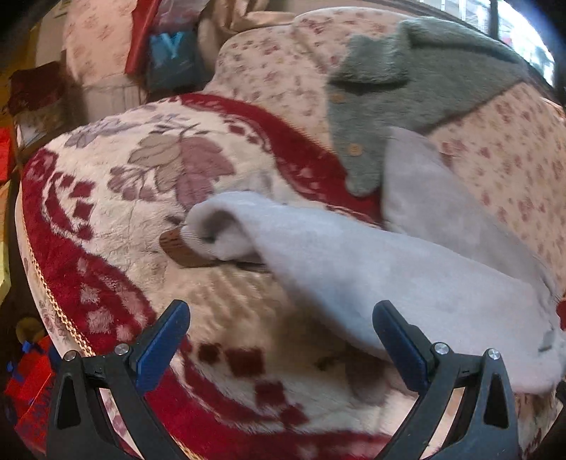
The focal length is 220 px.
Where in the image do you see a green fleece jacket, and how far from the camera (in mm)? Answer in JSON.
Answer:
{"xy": [406, 92], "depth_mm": 303}

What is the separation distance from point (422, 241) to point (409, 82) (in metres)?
0.328

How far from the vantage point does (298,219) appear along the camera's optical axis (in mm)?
152

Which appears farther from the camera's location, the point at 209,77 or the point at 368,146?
the point at 209,77

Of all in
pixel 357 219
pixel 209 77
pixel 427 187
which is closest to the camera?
pixel 427 187

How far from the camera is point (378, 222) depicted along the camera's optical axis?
0.361 metres

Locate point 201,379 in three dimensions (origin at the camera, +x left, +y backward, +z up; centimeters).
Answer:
(6.4, -13.7, -11.2)

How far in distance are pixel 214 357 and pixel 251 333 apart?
39 millimetres

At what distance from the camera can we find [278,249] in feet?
0.461

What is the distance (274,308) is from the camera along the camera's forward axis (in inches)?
7.72

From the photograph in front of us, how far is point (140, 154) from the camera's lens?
0.226m

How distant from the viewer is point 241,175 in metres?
0.310

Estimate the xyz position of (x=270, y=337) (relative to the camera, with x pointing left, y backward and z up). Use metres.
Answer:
(0.010, -0.173, -0.085)

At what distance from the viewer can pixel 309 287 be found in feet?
0.476

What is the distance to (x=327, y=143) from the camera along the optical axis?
40.2cm

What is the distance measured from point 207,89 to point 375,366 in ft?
2.523

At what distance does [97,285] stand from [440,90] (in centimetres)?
62.3

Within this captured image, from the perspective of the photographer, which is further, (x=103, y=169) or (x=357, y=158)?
(x=357, y=158)
